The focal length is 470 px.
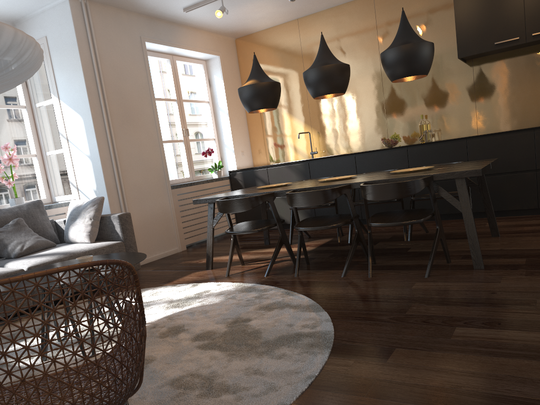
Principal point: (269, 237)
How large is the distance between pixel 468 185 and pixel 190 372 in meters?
3.03

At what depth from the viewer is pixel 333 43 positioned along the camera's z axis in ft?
20.3

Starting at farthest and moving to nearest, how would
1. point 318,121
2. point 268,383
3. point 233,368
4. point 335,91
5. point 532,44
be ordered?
point 318,121, point 532,44, point 335,91, point 233,368, point 268,383

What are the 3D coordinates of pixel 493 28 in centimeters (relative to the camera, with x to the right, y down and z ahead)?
(231, -217, 482)

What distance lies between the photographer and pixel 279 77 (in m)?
6.69

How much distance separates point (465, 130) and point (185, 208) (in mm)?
3542

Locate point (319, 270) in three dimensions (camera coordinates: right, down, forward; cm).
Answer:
(40, 27, 379)

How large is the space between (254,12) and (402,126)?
236 centimetres

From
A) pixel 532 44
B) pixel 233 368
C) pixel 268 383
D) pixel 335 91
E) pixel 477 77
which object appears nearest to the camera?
pixel 268 383

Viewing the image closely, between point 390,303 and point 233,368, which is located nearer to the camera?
point 233,368

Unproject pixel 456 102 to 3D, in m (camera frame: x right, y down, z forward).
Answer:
(2.23, -1.62, 5.58)

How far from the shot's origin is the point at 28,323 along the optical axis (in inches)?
135

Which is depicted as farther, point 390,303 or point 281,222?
point 281,222

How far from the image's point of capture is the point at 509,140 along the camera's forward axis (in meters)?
4.76

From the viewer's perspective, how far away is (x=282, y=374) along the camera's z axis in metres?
2.02

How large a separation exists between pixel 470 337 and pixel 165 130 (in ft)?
71.2

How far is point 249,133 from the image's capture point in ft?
23.4

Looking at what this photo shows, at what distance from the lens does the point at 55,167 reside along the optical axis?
2913 cm

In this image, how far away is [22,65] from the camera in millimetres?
2207

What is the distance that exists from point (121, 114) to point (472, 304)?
160 inches

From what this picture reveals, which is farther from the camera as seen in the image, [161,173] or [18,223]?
[161,173]

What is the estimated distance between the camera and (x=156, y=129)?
5500 mm

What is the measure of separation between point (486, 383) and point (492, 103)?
4568 mm
